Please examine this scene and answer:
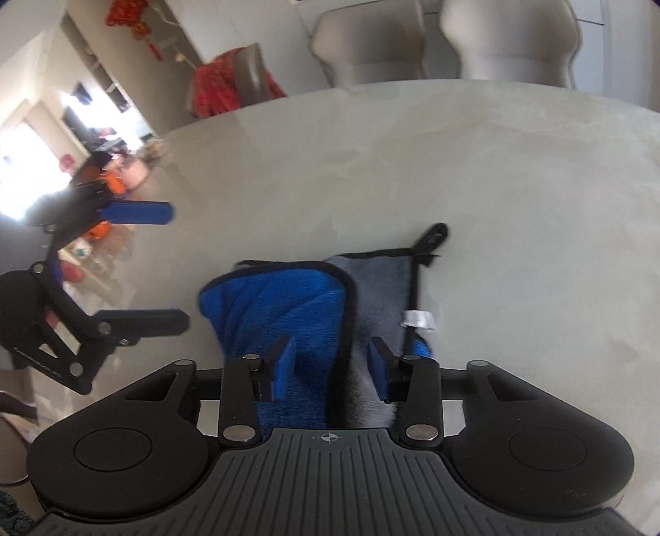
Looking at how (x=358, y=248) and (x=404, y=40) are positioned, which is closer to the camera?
(x=358, y=248)

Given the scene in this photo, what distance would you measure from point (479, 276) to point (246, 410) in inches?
6.89

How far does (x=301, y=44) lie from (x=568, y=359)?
1.504 m

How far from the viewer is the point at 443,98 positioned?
0.348 meters

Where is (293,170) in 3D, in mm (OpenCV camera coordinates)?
(-48, -129, 357)

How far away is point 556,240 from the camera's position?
17.8 centimetres

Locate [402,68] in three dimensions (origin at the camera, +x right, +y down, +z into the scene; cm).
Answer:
(23.1, -69.1, 83.6)

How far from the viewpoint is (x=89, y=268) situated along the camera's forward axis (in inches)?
19.66

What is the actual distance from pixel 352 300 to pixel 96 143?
471.0 centimetres

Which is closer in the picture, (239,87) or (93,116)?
(239,87)

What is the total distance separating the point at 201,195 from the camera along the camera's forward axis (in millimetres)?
423

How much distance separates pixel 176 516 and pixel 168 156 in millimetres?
852

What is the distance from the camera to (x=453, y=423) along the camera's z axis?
0.137 meters

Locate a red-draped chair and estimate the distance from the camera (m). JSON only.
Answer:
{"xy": [231, 83], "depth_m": 0.994}

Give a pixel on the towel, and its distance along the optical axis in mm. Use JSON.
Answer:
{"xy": [289, 305], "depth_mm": 182}

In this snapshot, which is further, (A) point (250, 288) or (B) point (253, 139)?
(B) point (253, 139)

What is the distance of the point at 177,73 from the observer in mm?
2264

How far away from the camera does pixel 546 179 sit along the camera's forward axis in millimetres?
211

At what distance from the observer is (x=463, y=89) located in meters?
0.346
